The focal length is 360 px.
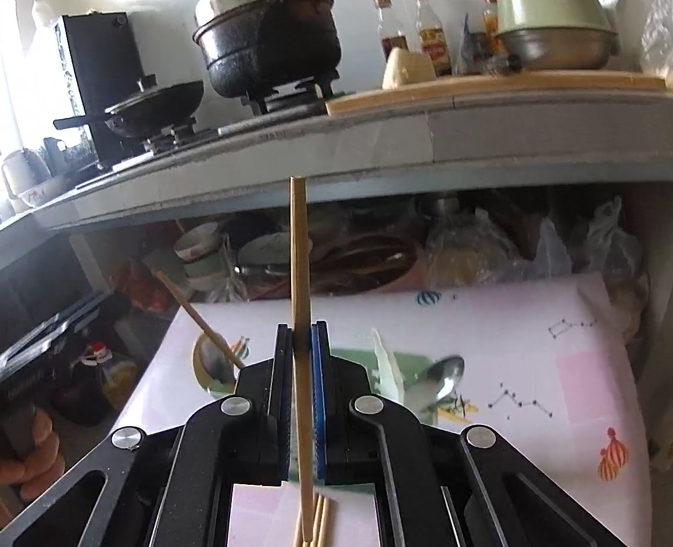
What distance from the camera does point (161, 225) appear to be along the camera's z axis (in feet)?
3.49

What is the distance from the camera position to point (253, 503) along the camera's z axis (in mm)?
306

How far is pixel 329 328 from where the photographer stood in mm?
530

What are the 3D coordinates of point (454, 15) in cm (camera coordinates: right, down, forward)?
(30.3, -61.6, 66.8)

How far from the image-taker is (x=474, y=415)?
344 mm

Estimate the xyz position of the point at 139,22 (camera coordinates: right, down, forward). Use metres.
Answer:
(-0.720, -0.930, 0.936)

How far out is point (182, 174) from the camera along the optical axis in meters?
0.50

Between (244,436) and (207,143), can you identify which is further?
(207,143)

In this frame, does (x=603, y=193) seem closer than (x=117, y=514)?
No

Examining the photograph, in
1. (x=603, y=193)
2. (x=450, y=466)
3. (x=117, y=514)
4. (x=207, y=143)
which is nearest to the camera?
(x=117, y=514)

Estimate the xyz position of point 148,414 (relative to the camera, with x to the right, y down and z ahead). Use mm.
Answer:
(-265, 209, 434)

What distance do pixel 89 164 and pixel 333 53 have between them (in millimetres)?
948

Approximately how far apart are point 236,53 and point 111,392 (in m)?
1.00

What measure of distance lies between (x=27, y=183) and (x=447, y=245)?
1.59 metres

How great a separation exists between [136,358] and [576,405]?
3.873ft

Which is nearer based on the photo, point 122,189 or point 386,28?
point 122,189

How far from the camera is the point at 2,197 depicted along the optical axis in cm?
99.5

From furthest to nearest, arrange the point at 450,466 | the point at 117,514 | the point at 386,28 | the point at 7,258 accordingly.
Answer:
the point at 7,258, the point at 386,28, the point at 450,466, the point at 117,514

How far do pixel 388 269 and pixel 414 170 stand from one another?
1.278 ft

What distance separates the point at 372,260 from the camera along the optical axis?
2.536 feet

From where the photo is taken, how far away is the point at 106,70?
89.0 cm

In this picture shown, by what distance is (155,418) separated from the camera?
0.43 metres

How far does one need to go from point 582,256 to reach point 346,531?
0.56m
